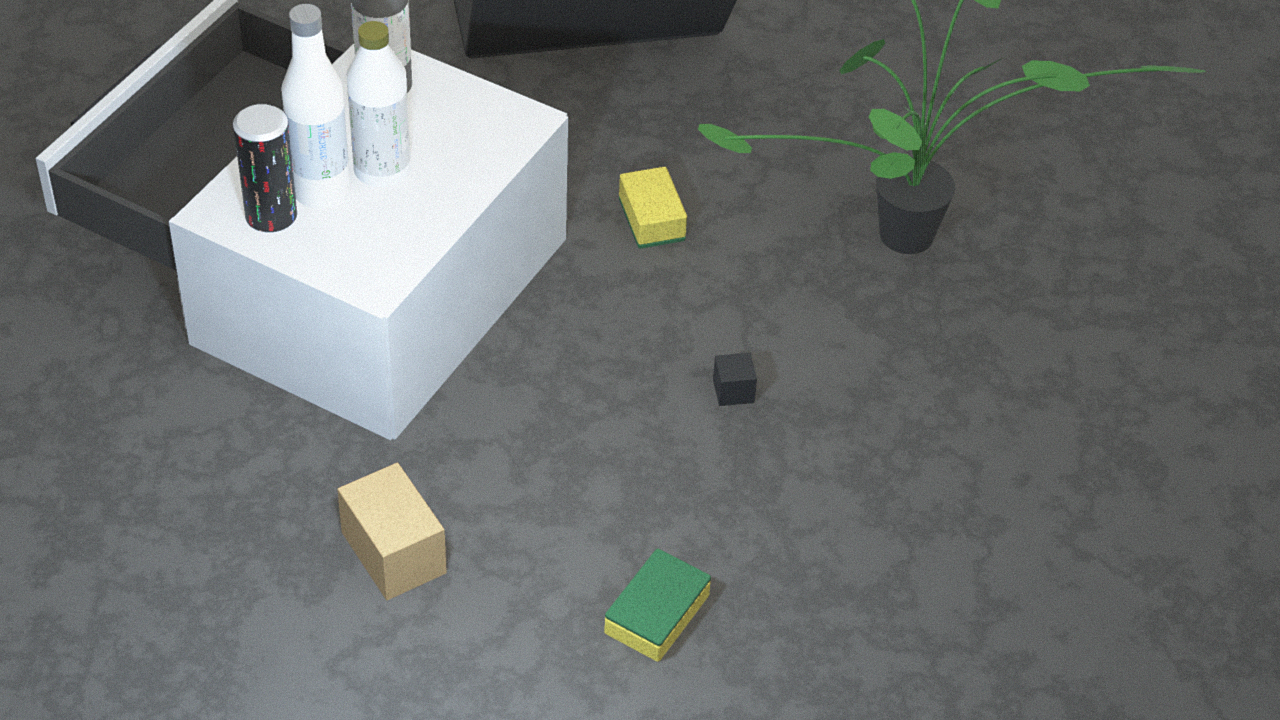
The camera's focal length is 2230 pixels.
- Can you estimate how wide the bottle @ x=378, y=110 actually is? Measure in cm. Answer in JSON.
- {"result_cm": 6}
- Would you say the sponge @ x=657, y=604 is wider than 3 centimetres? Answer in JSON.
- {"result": true}
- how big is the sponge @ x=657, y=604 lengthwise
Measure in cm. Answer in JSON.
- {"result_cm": 10}
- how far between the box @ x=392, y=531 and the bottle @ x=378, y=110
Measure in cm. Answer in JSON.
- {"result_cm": 43}
